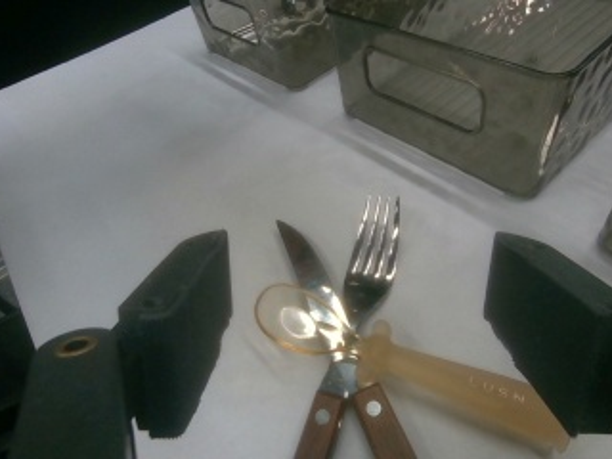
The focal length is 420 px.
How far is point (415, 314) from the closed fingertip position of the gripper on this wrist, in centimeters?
9.7

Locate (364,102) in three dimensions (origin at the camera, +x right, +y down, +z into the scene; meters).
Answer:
(0.040, -0.086, 0.281)

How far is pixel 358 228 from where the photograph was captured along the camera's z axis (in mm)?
236

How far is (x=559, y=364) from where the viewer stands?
0.075m

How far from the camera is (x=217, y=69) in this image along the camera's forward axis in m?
0.395

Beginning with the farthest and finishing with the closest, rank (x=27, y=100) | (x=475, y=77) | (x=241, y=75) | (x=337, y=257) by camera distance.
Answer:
(x=27, y=100) → (x=241, y=75) → (x=337, y=257) → (x=475, y=77)

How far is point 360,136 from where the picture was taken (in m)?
0.289

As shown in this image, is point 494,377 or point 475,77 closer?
point 494,377

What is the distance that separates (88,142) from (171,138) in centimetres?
7.8

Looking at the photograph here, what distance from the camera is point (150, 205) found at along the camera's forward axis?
0.284 meters

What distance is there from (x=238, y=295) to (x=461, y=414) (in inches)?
4.75

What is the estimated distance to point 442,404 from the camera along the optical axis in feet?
0.545

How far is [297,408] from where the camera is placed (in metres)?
0.177

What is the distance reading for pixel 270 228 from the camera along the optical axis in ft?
0.816

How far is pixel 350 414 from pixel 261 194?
149mm

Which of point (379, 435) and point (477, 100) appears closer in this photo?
point (379, 435)

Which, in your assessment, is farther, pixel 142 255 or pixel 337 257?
pixel 142 255

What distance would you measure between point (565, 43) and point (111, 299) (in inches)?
14.50

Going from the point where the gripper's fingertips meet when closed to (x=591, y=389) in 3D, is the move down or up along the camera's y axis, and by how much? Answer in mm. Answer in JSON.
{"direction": "down", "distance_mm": 21}

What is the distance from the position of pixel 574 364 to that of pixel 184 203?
0.248 meters

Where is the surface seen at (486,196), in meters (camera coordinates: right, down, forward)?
(0.103, -0.019, 0.233)

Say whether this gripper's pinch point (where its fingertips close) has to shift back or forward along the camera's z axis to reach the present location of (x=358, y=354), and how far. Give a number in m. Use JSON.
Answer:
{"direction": "forward", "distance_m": 0.064}

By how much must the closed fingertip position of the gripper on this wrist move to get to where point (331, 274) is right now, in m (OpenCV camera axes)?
(0.001, 0.017, 0.108)

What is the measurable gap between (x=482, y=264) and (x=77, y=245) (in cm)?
24.6

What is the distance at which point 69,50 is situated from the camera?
108.7 cm

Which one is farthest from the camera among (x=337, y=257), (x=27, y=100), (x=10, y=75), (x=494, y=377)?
(x=10, y=75)

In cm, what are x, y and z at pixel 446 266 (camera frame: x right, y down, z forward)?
(7.1, 1.9, 20.8)
